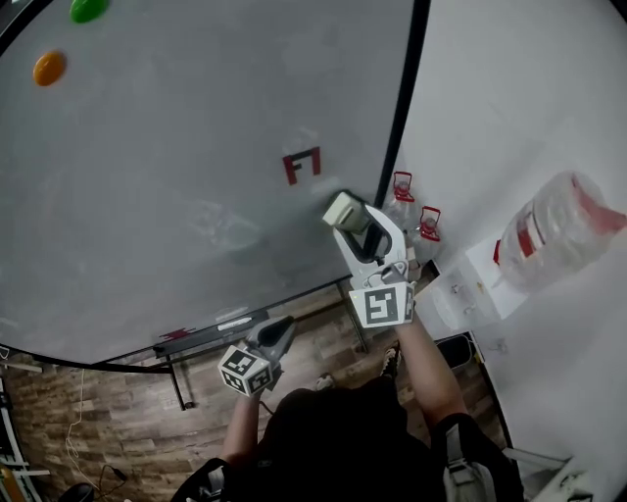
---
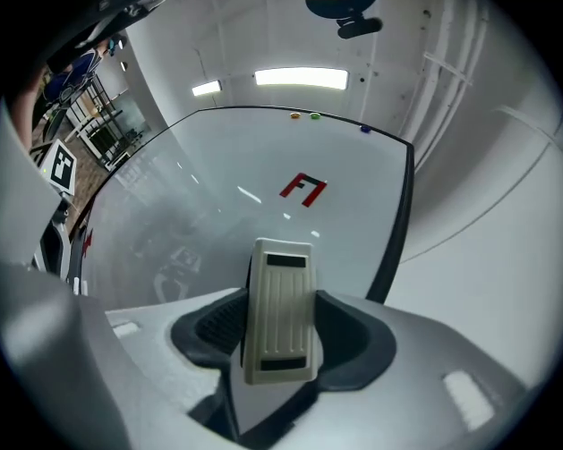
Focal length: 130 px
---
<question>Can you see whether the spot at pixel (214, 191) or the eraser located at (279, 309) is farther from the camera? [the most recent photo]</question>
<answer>the spot at pixel (214, 191)</answer>
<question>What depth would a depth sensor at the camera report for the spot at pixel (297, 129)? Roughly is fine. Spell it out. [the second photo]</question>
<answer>twelve inches</answer>
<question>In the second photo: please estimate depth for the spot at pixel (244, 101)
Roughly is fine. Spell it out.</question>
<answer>ninety-four inches</answer>
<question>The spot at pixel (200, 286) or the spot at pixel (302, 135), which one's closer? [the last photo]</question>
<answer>the spot at pixel (200, 286)</answer>
